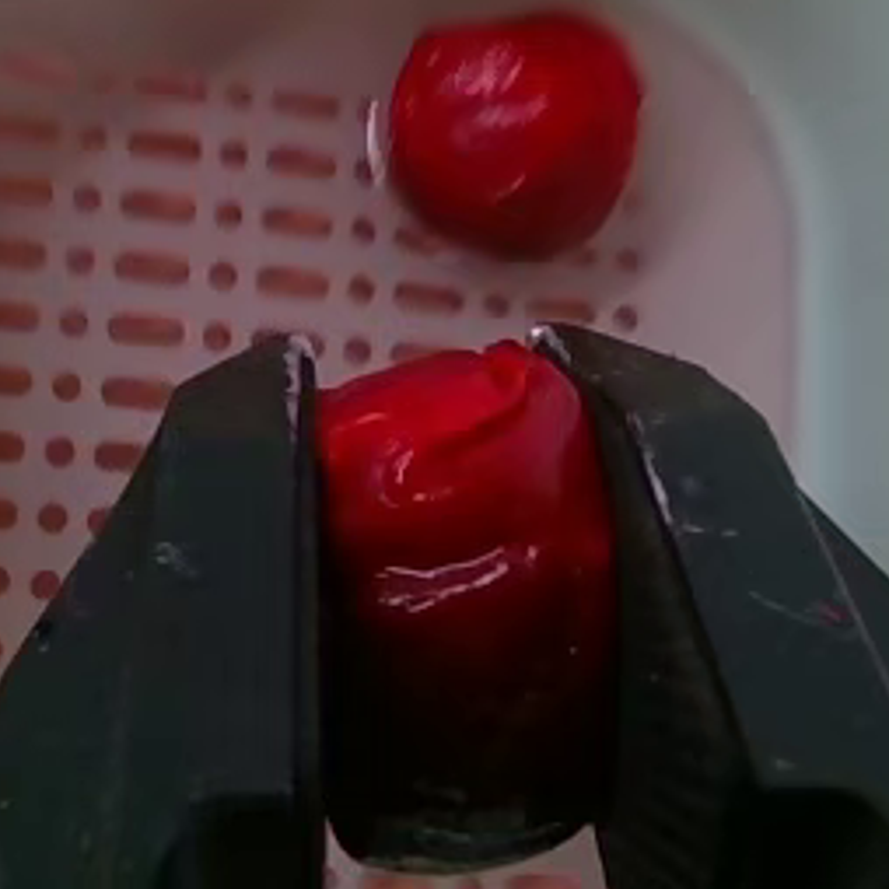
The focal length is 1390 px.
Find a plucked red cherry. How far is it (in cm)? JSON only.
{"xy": [516, 106], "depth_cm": 17.0}
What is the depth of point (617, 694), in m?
0.073
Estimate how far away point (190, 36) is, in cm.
18.5
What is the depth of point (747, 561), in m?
0.066
